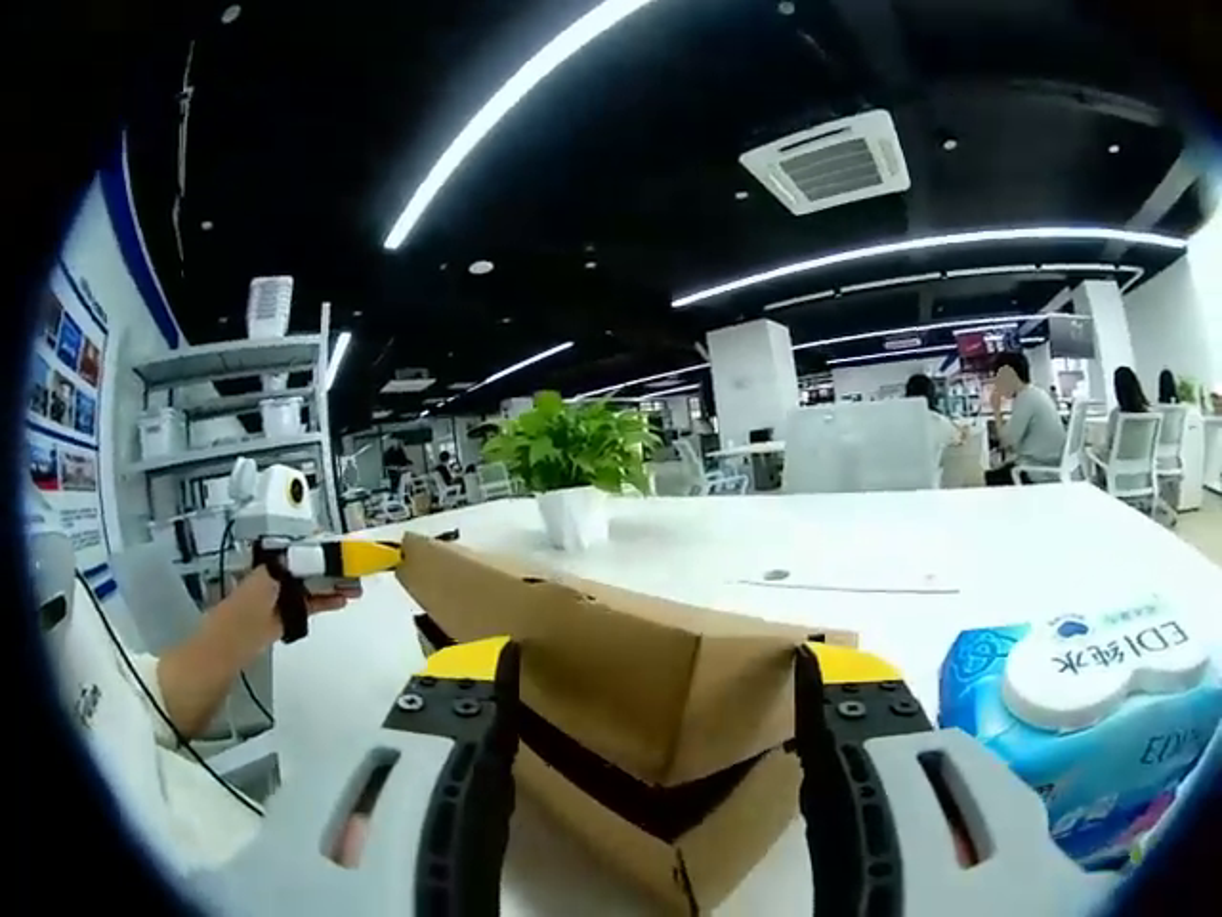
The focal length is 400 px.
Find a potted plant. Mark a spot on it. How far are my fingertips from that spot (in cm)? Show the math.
Where the fingertips would meet: at (676, 630), depth ≈ 12.8 cm
Potted plant: at (575, 453), depth ≈ 77.5 cm
Ahead = object depth - fingertip depth = 77.5 - 12.8 = 64.7 cm
Right of the fingertips ≈ -14.2 cm
Down from the fingertips ≈ -7.9 cm
Total distance = √(ahead² + right² + down²) = √(64.7² + (-14.2)² + (-7.9)²) = 66.7 cm
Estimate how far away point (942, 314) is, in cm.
428.3
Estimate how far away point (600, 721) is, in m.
0.089
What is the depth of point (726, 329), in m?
5.090
